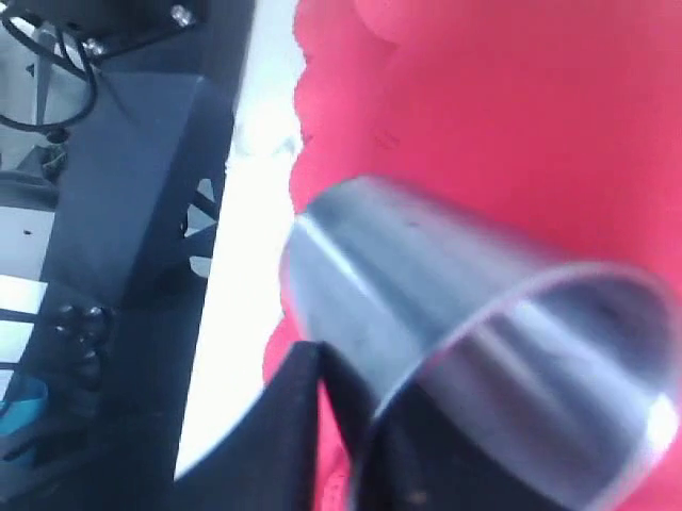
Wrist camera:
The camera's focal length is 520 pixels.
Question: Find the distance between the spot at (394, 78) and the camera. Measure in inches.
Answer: 8.1 inches

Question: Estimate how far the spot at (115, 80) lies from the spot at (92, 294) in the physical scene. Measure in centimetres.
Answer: 17.3 centimetres

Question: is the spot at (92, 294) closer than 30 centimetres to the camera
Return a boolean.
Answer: false

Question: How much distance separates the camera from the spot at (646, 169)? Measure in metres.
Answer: 0.154 metres

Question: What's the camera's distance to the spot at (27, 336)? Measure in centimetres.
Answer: 40.1 centimetres

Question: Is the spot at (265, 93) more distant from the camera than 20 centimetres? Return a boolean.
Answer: true

